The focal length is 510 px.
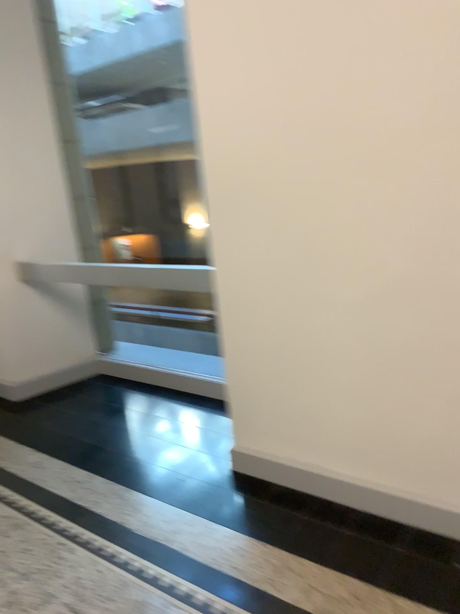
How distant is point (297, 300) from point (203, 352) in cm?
195

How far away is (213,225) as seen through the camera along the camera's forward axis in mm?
2227

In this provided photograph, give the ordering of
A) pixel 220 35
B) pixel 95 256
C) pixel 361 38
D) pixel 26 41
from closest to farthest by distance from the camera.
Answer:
pixel 361 38 → pixel 220 35 → pixel 26 41 → pixel 95 256

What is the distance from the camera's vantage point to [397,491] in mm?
2018

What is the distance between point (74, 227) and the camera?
3.73 metres

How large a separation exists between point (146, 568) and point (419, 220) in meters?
1.61

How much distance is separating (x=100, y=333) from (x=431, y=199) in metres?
2.90

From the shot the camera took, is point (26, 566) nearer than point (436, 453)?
No

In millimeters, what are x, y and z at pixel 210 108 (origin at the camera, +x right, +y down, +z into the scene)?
(-81, -795, 2053)

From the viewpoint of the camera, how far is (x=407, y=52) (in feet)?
5.21

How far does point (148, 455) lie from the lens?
2699 millimetres

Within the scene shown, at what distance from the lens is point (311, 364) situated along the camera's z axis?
2107mm

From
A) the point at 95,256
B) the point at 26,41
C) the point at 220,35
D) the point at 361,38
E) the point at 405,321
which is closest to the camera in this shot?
the point at 361,38

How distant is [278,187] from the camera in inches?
78.2

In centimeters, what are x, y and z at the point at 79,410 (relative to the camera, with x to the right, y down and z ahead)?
(-100, 69, 335)

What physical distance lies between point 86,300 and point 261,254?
83.6 inches

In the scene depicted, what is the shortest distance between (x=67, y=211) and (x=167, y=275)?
4.43ft

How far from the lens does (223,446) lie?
8.87 ft

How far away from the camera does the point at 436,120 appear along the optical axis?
159 centimetres

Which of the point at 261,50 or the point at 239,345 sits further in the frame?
the point at 239,345

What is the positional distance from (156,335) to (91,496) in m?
1.85

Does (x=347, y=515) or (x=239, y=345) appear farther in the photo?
(x=239, y=345)

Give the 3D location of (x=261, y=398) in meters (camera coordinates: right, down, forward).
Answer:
(0.14, 0.42, 2.31)
